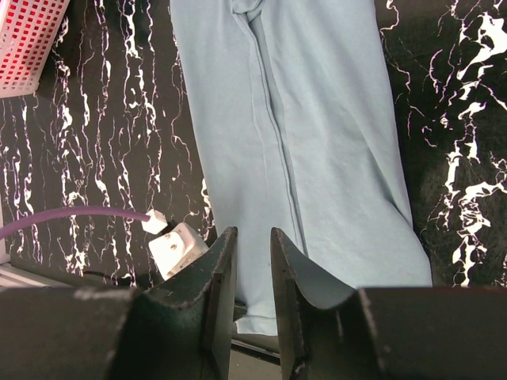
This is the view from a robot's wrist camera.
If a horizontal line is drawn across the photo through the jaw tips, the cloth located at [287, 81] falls above it.
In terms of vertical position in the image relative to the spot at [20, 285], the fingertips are further up.
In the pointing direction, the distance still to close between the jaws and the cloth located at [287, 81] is 24.4 centimetres.
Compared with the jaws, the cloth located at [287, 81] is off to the right.
